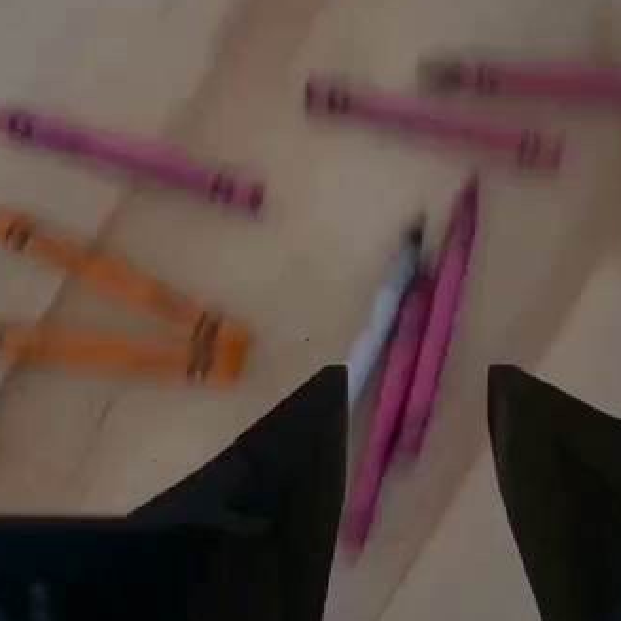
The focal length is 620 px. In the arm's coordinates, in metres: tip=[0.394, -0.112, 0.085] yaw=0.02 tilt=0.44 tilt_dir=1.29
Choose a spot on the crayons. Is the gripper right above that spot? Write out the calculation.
Crayons: pixel (408, 373)
Where the gripper would land: (371, 374)
Gap right in the picture ≈ 0.011 m
Gap up in the picture ≈ 0.000 m
Picture right, in the arm's axes = (cos(yaw), sin(yaw)) = (cos(0.02), sin(0.02)) = (1.000, 0.020)
Picture up, in the arm's axes = (-sin(yaw), cos(yaw)) = (-0.020, 1.000)
Move = gap right × picture right + gap up × picture up = 0.011 × (1.000, 0.020) + 0.000 × (-0.020, 1.000) = (0.011, 0.000) m
Target = tip + move = (0.394, -0.112) + (0.011, 0.000) = (0.405, -0.112) m
Distance to move = √(0.011² + 0.000²) = 0.011 m
Lined up (within 0.02 m)? 0.011 < 0.02, so yes
